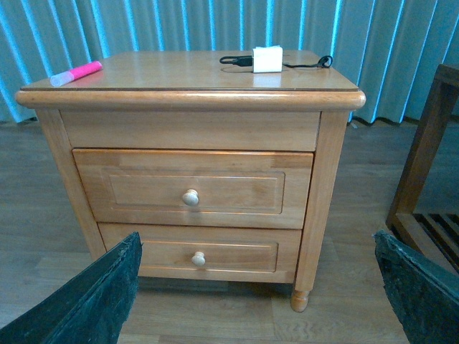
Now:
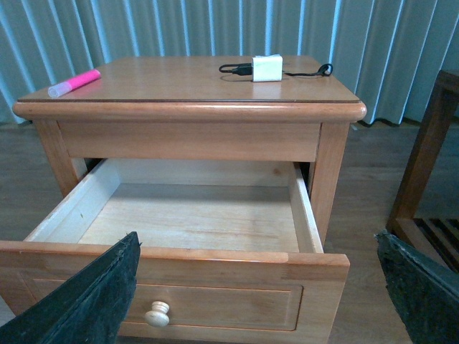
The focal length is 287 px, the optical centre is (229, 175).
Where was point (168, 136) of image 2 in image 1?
[169, 125]
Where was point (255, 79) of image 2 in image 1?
[256, 70]
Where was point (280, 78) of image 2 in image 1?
[280, 69]
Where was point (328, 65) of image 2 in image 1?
[328, 57]
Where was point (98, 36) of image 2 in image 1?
[99, 34]
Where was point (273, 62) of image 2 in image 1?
[273, 53]
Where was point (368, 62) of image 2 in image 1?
[368, 61]
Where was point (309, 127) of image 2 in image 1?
[309, 116]
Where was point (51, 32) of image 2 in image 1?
[52, 30]
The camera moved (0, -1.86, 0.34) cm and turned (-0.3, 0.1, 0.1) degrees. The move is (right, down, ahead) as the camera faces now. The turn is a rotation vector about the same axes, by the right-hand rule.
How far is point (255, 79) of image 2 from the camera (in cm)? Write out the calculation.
In image 1: (256, 70)
Lens distortion: small
Without the rotation = (256, 70) rotated by (0.3, -0.1, -0.1) degrees = (255, 68)
Parallax in y = 68 - 79 = -11 px
Pixels from centre = 68 - 175 = -107 px
Depth = (focal length · move down - pixels from centre · move ahead) / parallax = (287 · (-1.86) - (-107) · 0.34) / (-11) = (-533.82 - (-36.38)) / (-11) = -497.44 / (-11) = 45.2 cm
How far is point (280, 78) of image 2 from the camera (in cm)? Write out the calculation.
In image 1: (280, 69)
Lens distortion: small
Without the rotation = (280, 69) rotated by (0.3, -0.1, -0.1) degrees = (279, 67)
Parallax in y = 67 - 78 = -11 px
Pixels from centre = 67 - 175 = -108 px
Depth = (focal length · move down - pixels from centre · move ahead) / parallax = (287 · (-1.86) - (-108) · 0.34) / (-11) = (-533.82 - (-36.72)) / (-11) = -497.1 / (-11) = 45.2 cm
